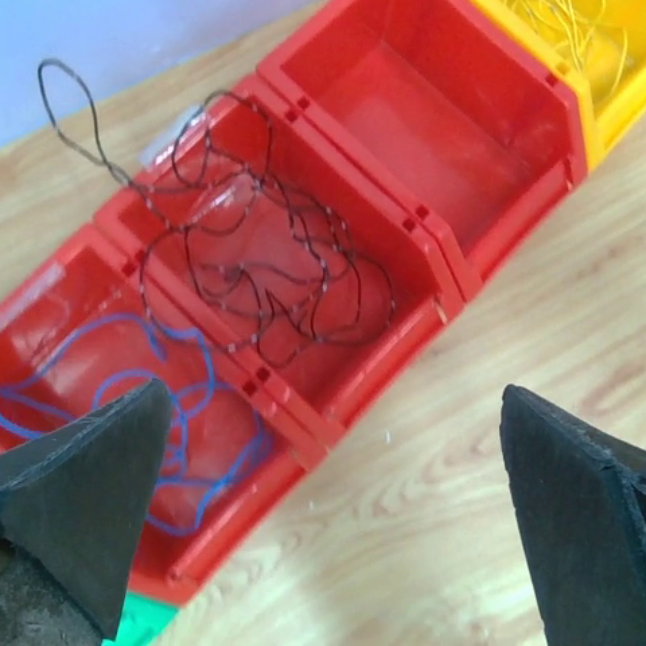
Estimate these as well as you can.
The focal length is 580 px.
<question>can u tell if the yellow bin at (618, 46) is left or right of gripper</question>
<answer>right</answer>
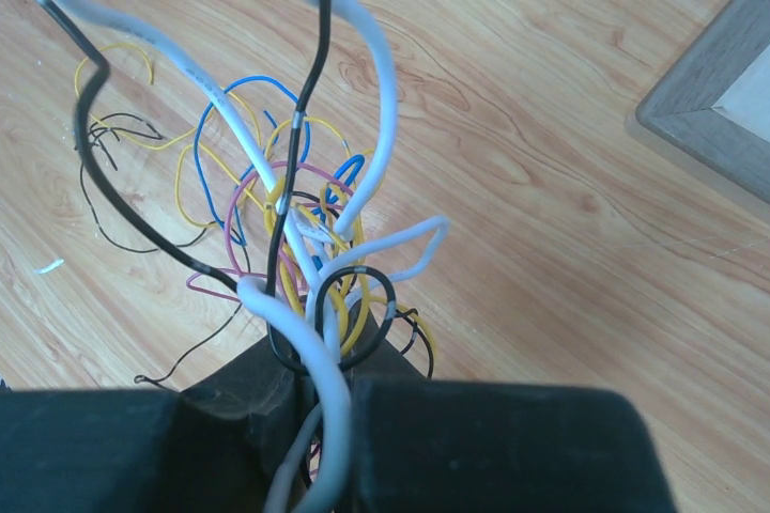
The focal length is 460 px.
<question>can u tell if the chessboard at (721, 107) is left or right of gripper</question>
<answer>right</answer>
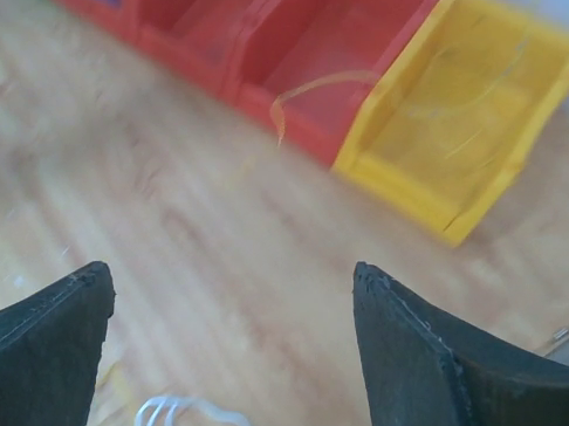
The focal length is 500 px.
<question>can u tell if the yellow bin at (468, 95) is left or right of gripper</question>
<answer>right</answer>
